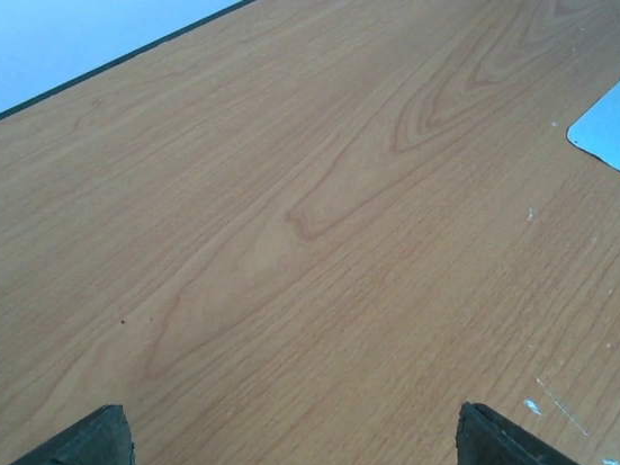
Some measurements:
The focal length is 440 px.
Prompt: how far ahead along the gripper direction is the cloth at [619, 126]
Response: About 24.3 cm.

Prompt: alignment move for the cloth at [619, 126]?
Response: It needs 22.3 cm to the right and 3.7 cm up.

